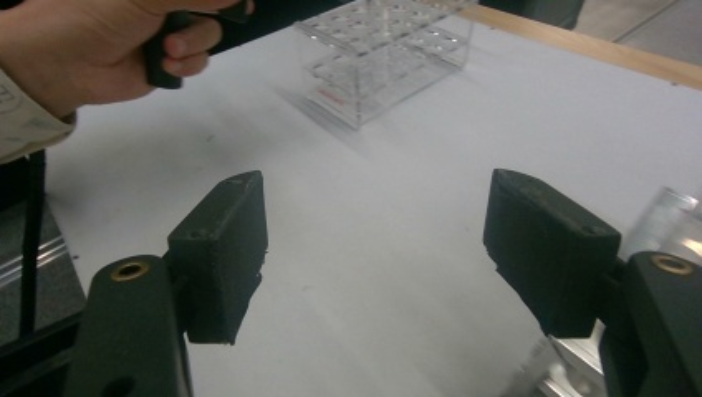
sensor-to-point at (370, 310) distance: 0.207m
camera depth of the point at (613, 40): 1.827m
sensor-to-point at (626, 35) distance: 1.858m
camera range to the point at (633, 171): 0.269m
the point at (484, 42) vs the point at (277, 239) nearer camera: The point at (277, 239)
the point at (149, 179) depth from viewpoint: 0.292m
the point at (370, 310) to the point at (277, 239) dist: 0.081m
